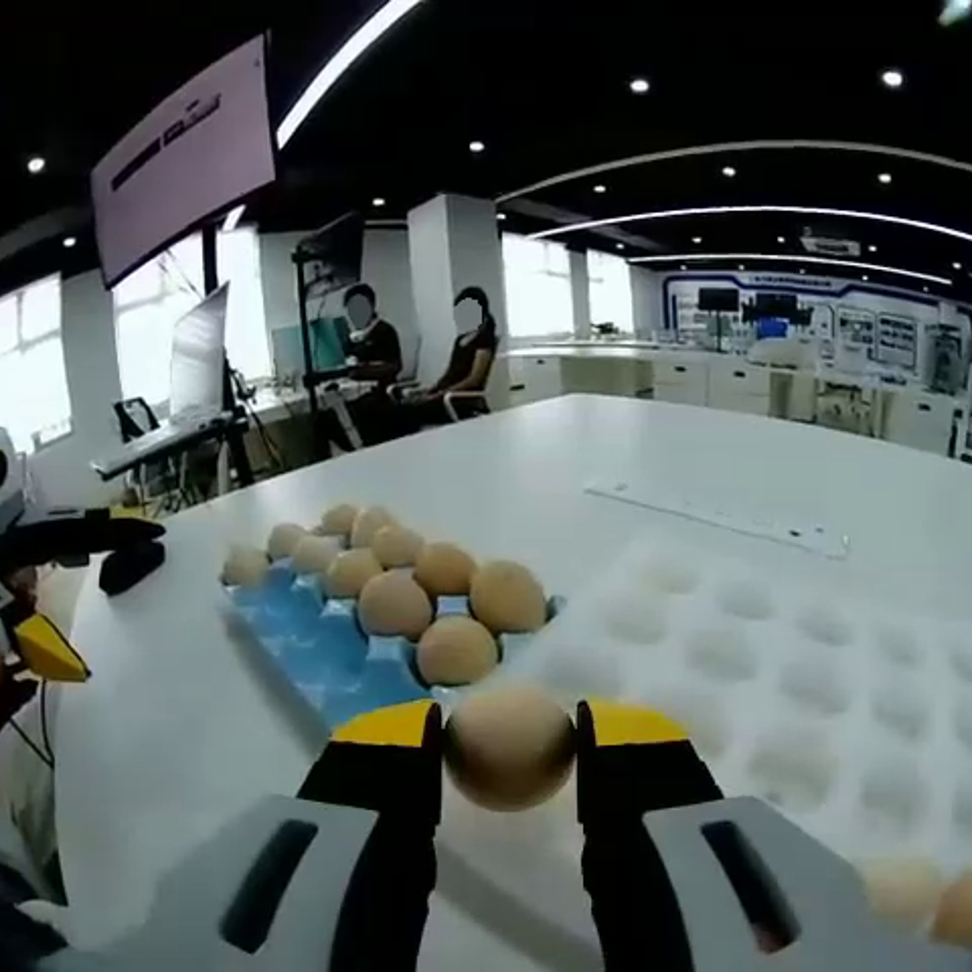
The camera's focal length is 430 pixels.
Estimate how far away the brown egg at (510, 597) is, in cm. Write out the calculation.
Physical span ≈ 4.0 cm
Opposite edges: (470, 597), (543, 597)
Apparent span = 543 - 470 = 73 px
Depth = focal length · physical span / apparent span = 430 · 4.0 / 73 = 23.6 cm
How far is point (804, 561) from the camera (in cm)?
30.2
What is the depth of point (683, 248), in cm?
559.5
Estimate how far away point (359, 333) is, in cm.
260.0
